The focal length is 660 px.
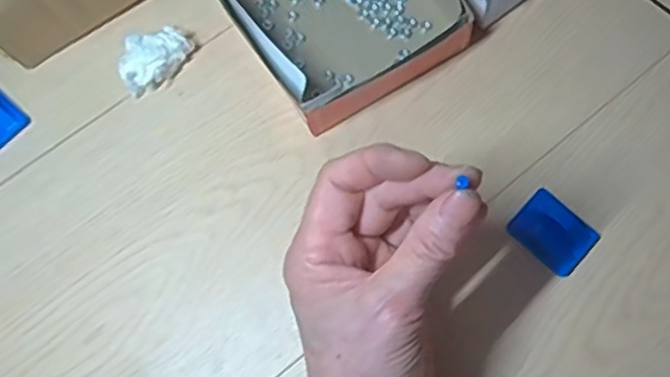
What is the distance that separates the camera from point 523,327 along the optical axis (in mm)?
365

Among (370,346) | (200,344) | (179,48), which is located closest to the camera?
(370,346)

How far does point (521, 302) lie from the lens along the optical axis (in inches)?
14.47

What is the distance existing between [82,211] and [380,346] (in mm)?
227

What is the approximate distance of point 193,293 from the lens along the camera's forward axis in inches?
15.35

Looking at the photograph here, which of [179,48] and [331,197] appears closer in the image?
[331,197]

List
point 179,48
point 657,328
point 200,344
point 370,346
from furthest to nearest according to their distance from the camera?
point 179,48 → point 200,344 → point 657,328 → point 370,346

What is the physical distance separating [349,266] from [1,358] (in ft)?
0.74

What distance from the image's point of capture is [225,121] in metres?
0.42

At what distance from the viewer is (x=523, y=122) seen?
1.287ft

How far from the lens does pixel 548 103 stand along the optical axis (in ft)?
1.29

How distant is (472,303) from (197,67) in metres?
0.23

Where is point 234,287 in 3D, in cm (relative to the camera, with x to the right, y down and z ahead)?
(-5.5, 5.7, 38.7)

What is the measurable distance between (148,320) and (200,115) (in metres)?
0.13

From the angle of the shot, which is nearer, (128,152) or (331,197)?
(331,197)

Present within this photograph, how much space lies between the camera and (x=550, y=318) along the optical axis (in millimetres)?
363

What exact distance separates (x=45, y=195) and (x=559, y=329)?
0.32 meters

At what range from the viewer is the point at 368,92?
1.361ft

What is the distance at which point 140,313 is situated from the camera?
0.39 m

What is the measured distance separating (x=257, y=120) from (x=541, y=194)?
0.18m

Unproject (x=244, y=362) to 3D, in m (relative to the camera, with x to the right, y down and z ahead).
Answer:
(-0.049, 0.098, 0.380)

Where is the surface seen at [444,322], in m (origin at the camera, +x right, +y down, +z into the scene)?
(0.063, 0.076, 0.367)
